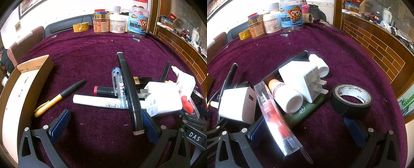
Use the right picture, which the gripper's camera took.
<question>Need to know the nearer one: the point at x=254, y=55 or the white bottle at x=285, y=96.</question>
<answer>Closer: the white bottle at x=285, y=96</answer>
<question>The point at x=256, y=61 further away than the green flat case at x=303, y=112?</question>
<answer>yes</answer>
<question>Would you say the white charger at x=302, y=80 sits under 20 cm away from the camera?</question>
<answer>yes</answer>
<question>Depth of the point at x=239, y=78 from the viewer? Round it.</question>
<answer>Depth: 15 cm.</answer>
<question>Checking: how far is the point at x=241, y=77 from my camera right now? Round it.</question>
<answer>It's 16 cm away.</answer>
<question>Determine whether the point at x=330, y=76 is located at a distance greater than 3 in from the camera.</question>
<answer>yes</answer>
